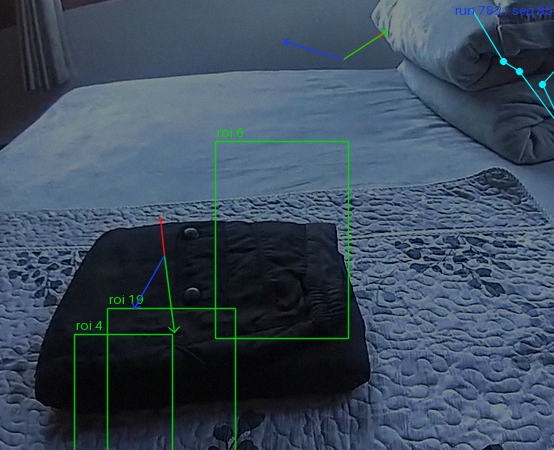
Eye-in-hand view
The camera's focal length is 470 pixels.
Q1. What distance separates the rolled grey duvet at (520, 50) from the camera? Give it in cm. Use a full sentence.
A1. The rolled grey duvet at (520, 50) lies at roughly 88.6 centimeters from the camera.

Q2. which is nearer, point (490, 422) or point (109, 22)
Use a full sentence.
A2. When point (490, 422) and point (109, 22) are compared by distance to the camera, the closer is point (490, 422).

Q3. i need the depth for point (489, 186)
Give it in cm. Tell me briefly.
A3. Point (489, 186) appears at a camera distance of 79.9 centimeters.

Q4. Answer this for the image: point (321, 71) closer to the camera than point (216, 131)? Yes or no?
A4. no

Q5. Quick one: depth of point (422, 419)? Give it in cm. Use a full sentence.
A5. Relative to the camera, point (422, 419) sits at a depth of 39.8 centimeters.

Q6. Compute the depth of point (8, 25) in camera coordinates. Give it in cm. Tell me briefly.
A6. In camera coordinates, point (8, 25) has a depth of 196.9 centimeters.

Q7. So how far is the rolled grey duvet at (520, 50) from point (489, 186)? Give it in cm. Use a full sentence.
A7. As the crow flies, the rolled grey duvet at (520, 50) to point (489, 186) is 36.5 centimeters.

